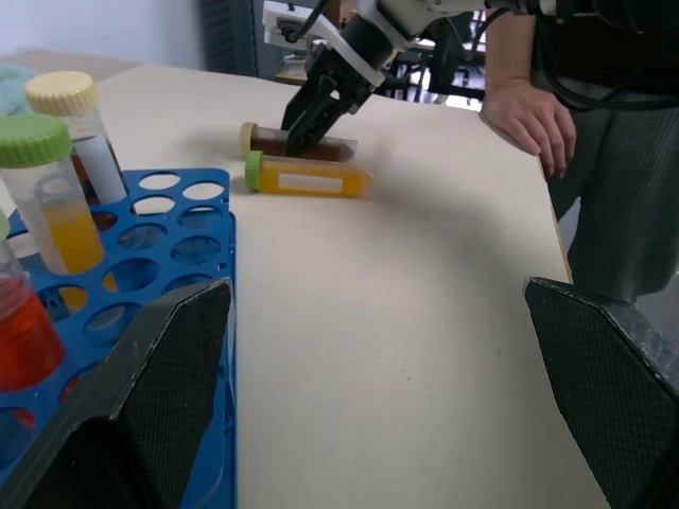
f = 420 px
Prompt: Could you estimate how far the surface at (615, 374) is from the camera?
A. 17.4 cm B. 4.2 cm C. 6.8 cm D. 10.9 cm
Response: C

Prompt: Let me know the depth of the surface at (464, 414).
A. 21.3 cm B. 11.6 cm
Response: A

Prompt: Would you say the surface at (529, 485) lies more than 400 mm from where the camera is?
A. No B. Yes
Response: A

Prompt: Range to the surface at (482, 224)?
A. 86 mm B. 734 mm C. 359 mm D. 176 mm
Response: C

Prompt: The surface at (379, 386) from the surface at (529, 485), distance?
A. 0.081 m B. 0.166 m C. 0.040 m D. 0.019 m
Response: A

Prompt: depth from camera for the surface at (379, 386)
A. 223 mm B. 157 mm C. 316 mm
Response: A

